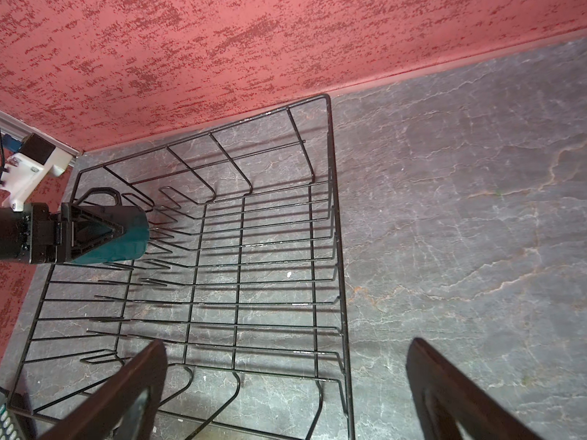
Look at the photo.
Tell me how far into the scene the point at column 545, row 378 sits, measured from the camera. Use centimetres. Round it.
around 24 cm
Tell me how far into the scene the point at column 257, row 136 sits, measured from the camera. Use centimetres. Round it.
around 45 cm
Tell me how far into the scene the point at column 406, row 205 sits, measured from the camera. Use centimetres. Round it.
around 33 cm
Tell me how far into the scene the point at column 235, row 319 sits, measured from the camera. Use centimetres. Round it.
around 36 cm
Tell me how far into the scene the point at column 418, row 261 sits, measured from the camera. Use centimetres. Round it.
around 31 cm
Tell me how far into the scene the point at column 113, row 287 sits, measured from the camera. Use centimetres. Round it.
around 46 cm
